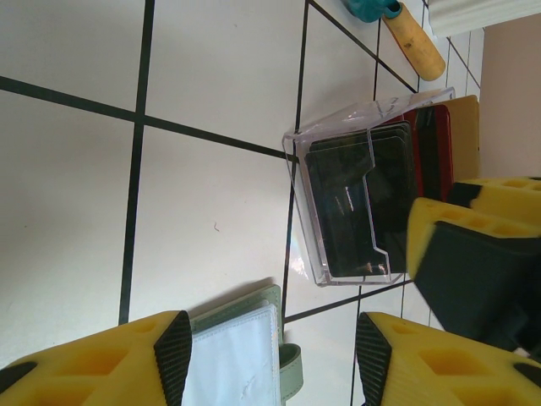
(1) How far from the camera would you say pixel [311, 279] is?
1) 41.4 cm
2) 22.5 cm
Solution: 2) 22.5 cm
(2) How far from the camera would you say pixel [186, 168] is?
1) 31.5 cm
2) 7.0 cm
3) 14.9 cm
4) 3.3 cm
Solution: 3) 14.9 cm
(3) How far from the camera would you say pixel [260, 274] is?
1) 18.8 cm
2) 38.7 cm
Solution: 1) 18.8 cm
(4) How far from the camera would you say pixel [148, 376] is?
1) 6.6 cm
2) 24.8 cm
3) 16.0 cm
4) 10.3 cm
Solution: 1) 6.6 cm
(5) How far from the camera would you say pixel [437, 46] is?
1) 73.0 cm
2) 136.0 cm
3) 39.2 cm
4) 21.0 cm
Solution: 3) 39.2 cm
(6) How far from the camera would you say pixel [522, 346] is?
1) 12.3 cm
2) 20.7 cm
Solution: 1) 12.3 cm
